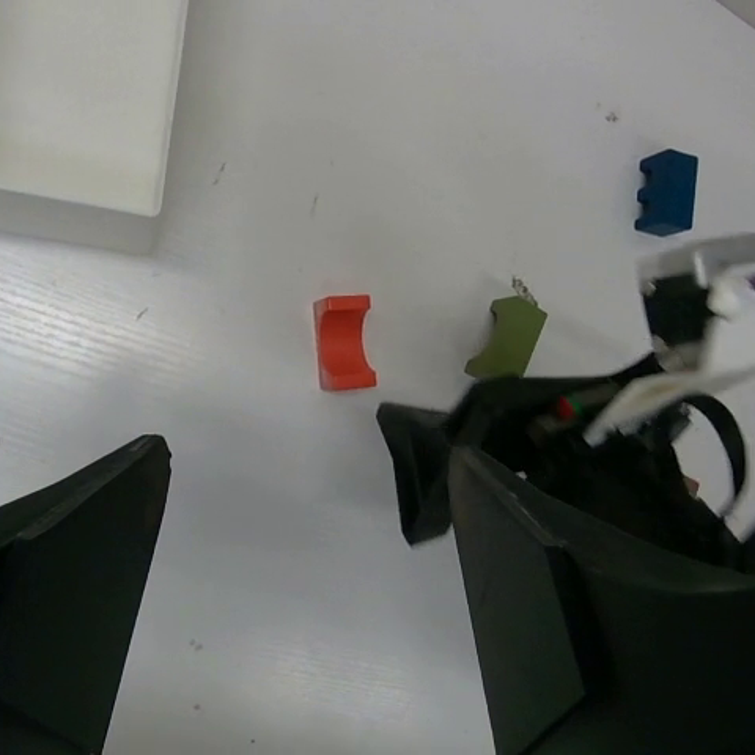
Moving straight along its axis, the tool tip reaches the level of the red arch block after 18.0 cm.
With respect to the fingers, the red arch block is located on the right.
